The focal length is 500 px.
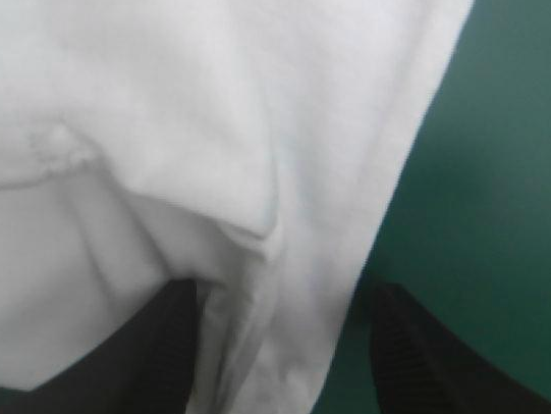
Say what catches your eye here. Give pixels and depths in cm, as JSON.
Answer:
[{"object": "T-shirt", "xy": [209, 117], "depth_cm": 10.4}]

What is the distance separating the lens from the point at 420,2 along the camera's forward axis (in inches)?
3.95

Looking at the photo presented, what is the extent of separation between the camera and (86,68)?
102 millimetres

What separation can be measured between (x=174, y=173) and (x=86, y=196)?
2.4cm

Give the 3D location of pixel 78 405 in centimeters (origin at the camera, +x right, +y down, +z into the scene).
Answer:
(-2.7, 2.7, 7.1)

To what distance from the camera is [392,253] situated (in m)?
0.12

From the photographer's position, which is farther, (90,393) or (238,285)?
(238,285)

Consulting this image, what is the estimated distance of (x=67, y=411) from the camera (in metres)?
0.07

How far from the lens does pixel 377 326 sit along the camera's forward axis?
0.12m

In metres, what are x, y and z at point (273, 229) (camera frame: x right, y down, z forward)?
(0.000, 0.005, 0.114)

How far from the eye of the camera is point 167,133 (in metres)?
0.10

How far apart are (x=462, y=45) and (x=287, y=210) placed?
2.03 inches

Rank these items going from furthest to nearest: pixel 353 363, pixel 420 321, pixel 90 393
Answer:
pixel 353 363 → pixel 420 321 → pixel 90 393

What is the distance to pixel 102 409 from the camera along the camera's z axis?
0.229ft

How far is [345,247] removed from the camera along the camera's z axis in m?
0.12

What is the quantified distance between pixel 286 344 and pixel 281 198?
0.04 meters

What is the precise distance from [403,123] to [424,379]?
53 mm

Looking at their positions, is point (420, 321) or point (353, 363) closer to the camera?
point (420, 321)
